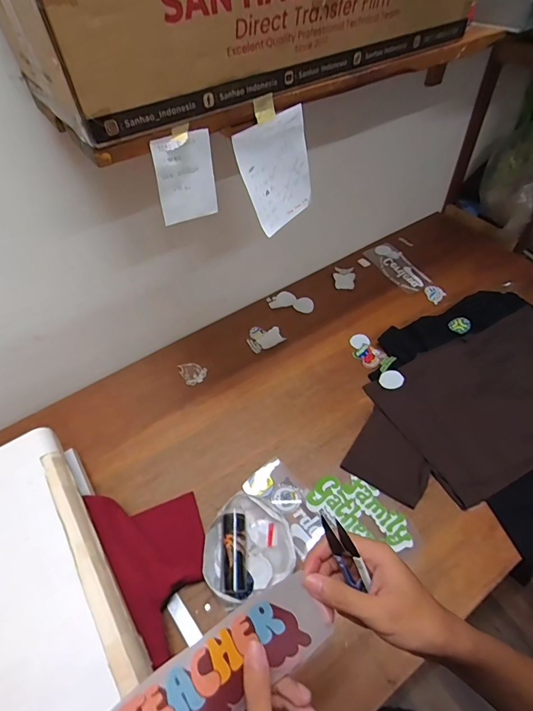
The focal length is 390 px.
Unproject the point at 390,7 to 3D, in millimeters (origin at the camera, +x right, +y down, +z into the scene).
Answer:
(164, -460, 510)

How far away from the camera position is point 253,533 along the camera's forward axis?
78.3 centimetres

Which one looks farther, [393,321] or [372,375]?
[393,321]

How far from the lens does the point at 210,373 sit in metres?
1.058

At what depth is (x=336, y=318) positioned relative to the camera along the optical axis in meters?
1.150

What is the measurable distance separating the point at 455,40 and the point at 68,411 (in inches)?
43.88

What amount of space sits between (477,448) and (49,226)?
45.99 inches

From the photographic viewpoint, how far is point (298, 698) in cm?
29.8

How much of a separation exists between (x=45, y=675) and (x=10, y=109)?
1.049 metres

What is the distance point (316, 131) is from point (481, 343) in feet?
3.103

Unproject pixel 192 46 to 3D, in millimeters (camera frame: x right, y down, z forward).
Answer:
(-79, -328, 411)

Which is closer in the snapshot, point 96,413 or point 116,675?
point 116,675

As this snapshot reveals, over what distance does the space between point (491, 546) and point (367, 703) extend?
0.369 m

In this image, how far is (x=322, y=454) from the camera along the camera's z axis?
0.904 meters

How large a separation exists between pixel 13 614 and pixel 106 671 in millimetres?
169

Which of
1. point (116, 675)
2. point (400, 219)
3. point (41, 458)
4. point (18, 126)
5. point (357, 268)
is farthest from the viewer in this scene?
point (400, 219)

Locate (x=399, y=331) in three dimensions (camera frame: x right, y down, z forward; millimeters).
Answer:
(366, -67, 1062)

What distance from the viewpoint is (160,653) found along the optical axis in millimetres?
614

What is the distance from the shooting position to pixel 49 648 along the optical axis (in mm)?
549

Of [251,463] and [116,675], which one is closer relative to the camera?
[116,675]

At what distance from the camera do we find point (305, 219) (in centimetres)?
159.3

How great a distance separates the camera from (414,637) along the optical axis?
303mm

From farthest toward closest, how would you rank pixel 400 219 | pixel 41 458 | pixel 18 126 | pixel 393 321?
1. pixel 400 219
2. pixel 393 321
3. pixel 18 126
4. pixel 41 458
